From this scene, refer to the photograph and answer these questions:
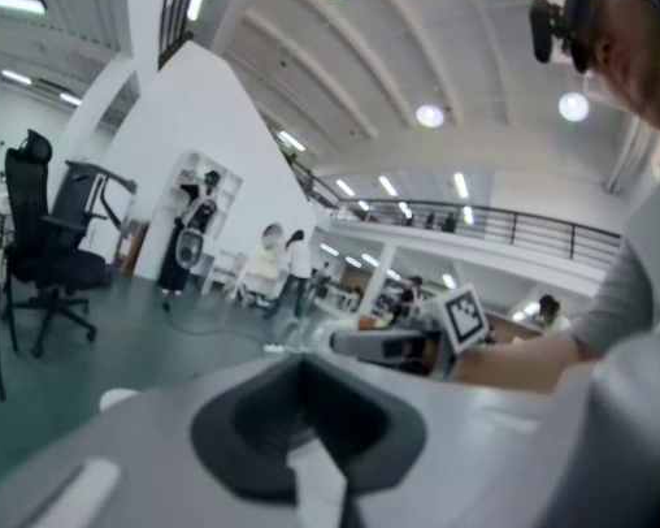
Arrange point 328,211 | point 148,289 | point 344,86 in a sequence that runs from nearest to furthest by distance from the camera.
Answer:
point 148,289 < point 344,86 < point 328,211

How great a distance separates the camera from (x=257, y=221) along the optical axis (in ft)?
10.352

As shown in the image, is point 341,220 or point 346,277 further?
point 346,277

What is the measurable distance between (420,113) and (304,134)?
5.035m

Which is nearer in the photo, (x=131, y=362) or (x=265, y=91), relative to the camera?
(x=131, y=362)

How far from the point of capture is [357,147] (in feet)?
21.638

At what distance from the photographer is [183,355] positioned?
112.2 centimetres

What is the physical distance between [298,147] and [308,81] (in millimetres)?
2966

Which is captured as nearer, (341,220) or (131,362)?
(131,362)

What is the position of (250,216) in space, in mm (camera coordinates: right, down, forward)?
(-1324, -800, 3023)

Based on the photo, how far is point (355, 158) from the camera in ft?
21.668

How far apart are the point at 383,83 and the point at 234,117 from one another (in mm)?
4139

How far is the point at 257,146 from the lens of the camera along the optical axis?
2830 mm

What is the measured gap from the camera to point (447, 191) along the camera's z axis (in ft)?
21.776

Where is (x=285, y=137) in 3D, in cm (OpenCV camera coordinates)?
(-165.5, -507.6, 677.6)

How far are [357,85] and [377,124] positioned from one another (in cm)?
156.0

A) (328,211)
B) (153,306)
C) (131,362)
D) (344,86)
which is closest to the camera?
(131,362)

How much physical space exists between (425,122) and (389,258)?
313.9cm

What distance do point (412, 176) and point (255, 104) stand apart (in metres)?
6.352

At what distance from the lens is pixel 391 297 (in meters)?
4.477

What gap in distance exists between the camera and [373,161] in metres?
6.046

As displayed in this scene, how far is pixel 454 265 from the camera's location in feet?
15.424

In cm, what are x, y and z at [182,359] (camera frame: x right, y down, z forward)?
(-102.2, 70.4, 107.5)
